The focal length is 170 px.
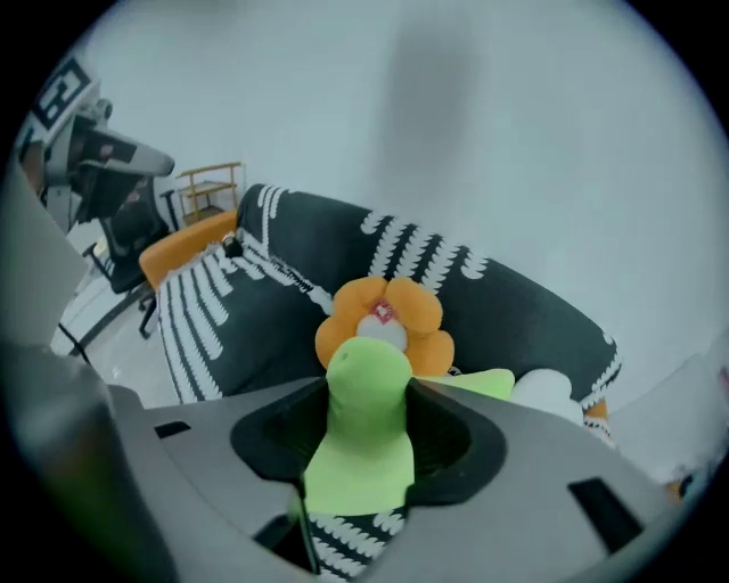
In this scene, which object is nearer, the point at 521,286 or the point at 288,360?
the point at 521,286

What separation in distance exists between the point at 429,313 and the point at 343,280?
276 millimetres

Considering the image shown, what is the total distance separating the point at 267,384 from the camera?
0.345 m

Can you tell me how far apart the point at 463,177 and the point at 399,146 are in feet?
0.528

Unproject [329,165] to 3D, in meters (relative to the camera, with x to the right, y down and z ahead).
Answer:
(-0.121, -0.391, 0.445)

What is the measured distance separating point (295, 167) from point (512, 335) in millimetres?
829

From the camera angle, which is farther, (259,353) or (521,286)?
(259,353)

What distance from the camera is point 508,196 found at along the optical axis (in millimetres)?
254

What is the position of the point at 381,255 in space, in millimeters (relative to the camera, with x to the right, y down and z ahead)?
(28, -96, 416)

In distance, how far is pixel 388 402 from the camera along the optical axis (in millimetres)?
88

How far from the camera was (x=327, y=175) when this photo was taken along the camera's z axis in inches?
18.47

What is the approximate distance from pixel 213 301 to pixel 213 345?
180 millimetres

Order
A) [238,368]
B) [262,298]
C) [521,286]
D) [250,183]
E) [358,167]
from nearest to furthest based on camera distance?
[521,286] < [238,368] < [358,167] < [262,298] < [250,183]

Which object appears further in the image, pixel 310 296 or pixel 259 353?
pixel 310 296

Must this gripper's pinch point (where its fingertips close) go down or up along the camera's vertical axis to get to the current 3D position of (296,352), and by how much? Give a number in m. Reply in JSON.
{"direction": "down", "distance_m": 0.097}

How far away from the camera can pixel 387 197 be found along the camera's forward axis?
15.92 inches

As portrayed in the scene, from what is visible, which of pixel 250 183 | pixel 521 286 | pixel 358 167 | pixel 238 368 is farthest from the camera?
pixel 250 183

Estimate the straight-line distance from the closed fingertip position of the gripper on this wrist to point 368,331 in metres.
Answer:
0.273

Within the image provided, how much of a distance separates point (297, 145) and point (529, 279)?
78.8 centimetres

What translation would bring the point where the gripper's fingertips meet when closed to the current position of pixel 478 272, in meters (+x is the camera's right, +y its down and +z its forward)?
(0.230, -0.098, 0.212)

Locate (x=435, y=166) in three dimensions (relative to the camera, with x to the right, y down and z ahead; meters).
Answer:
(0.140, -0.272, 0.305)

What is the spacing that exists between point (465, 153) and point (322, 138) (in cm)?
40.9

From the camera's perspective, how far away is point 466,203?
0.310 meters

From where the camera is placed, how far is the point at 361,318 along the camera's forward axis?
395 millimetres

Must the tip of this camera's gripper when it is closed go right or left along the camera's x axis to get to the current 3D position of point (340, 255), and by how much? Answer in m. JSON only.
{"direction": "left", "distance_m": 0.079}

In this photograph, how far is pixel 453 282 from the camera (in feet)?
1.128

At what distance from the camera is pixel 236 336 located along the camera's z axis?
0.407 metres
